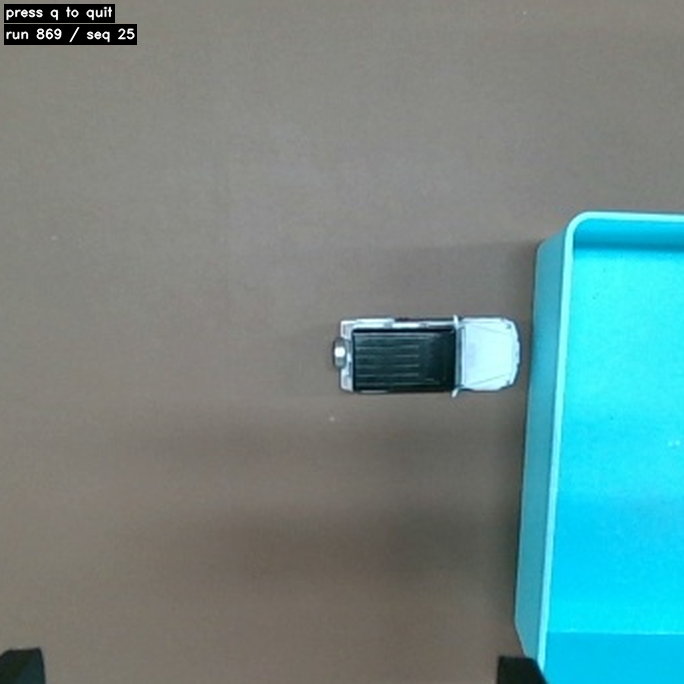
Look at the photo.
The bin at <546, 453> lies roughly 14.3 inches from the fingertips.
